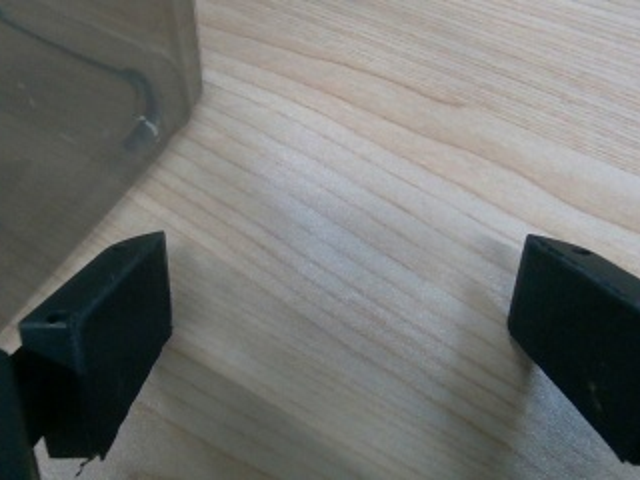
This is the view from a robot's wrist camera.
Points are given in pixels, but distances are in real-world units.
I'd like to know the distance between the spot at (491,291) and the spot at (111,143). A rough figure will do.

~11cm

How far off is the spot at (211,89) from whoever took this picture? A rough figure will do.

~14cm

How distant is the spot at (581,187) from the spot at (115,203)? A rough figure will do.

~13cm

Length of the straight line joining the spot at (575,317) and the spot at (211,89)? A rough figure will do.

~12cm

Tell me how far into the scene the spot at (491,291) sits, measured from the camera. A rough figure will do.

~11cm

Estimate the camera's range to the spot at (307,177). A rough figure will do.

~12cm

